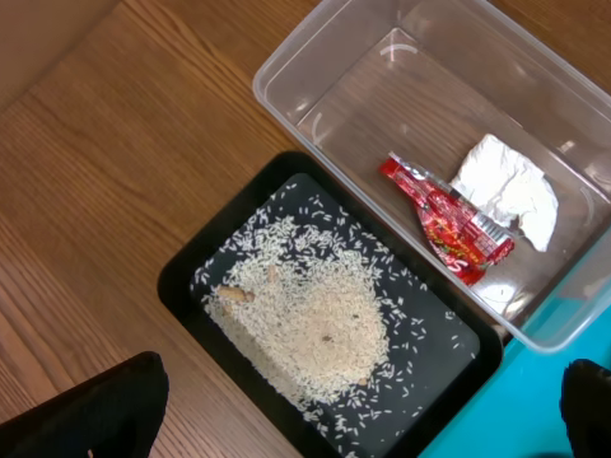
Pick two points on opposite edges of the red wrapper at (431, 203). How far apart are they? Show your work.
Real size ≈ 12.9 cm
Edges: (388, 160), (492, 264)
Size in pixels = √((492 − 388)² + (264 − 160)²) = 147 px
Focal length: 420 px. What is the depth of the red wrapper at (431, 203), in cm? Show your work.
Depth = focal length × real size / size in pixels = 420 × 12.9 / 147 = 36.9 cm
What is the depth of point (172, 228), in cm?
41.9
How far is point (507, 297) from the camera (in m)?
0.389
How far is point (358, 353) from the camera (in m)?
0.388
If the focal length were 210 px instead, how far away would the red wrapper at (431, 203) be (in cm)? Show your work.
Depth = focal length × real size / size in pixels = 210 × 12.9 / 147 = 18.4 cm
